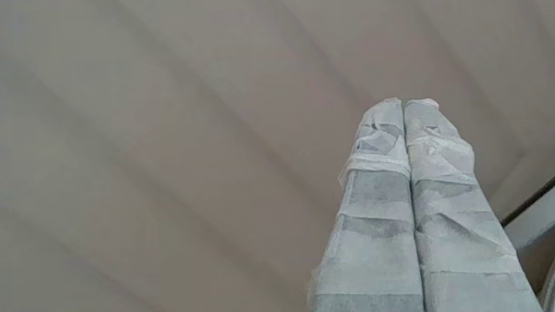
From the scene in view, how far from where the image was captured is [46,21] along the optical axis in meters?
0.319

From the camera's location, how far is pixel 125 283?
1.302 feet

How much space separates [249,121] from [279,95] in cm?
2.8

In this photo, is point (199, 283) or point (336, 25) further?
point (199, 283)

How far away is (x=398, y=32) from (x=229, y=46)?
118 millimetres

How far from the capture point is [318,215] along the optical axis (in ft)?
1.320

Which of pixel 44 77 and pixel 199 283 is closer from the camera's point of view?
pixel 44 77

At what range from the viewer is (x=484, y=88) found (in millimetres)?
379

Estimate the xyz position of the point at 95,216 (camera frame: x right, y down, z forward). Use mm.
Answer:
(-122, 41, 372)

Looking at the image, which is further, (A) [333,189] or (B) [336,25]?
(A) [333,189]

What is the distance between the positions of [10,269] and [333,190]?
23.1 centimetres

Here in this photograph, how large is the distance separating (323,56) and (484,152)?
0.537 ft

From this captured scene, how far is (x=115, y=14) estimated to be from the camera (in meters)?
0.322

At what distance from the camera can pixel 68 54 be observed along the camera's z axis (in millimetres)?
327

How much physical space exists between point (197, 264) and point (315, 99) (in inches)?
6.12

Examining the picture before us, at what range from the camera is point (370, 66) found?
1.174ft

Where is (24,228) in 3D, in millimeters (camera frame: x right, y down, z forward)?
(-166, 48, 368)

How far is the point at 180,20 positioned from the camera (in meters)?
0.328

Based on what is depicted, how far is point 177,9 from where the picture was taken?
0.325 metres

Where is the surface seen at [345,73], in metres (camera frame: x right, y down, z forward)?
(0.049, -0.059, 0.357)

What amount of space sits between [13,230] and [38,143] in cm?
6.5
